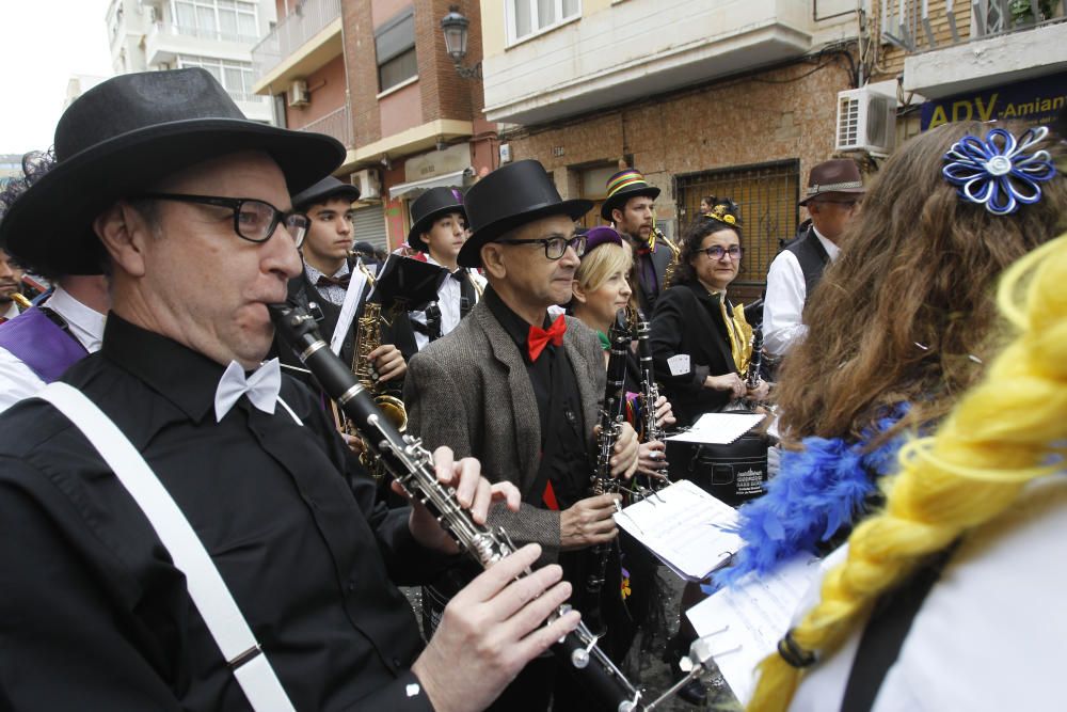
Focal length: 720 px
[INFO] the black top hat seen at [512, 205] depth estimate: 104.1cm
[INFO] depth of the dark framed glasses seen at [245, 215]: 64.1cm
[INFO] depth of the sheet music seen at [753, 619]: 52.5cm
